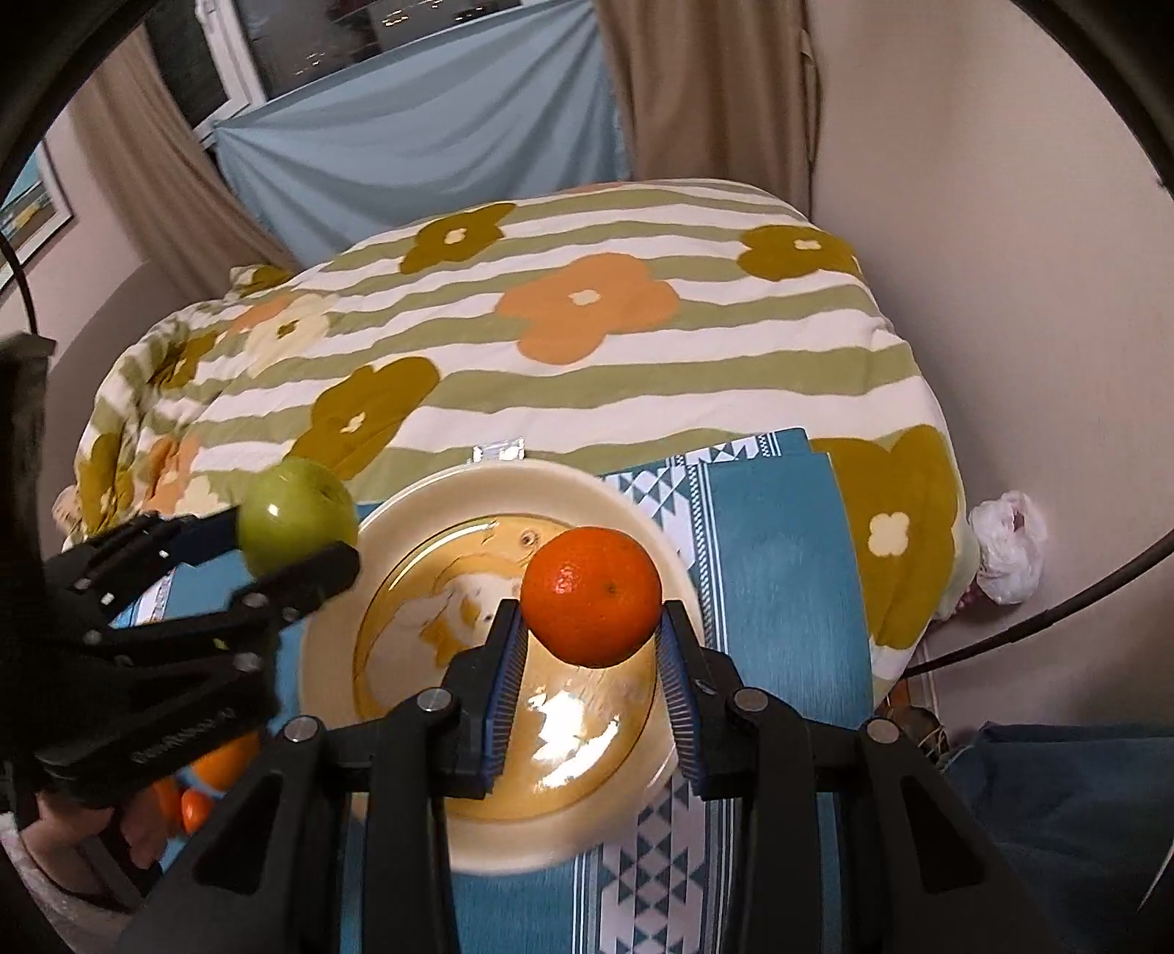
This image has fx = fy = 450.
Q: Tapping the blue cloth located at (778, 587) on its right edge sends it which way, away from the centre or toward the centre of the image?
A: Toward the centre
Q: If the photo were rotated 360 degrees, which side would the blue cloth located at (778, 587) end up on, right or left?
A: Right
